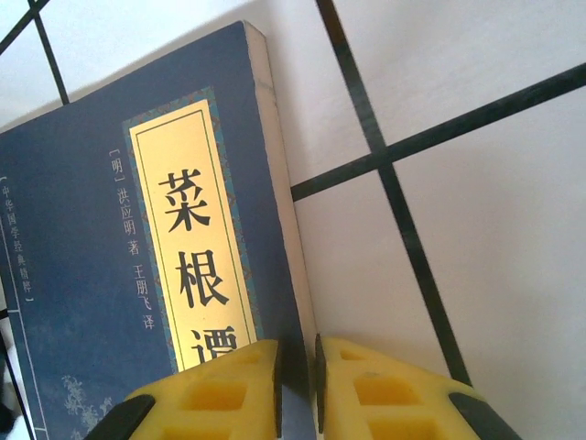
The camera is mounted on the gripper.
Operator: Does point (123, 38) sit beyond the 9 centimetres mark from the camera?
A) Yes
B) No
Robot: A
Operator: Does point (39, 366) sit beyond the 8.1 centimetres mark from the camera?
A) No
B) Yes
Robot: B
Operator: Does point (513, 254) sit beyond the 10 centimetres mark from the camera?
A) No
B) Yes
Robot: A
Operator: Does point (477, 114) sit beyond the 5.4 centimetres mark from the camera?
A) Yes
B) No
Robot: A
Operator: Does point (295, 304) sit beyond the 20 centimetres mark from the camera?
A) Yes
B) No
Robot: B
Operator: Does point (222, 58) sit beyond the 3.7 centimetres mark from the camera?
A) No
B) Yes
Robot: B
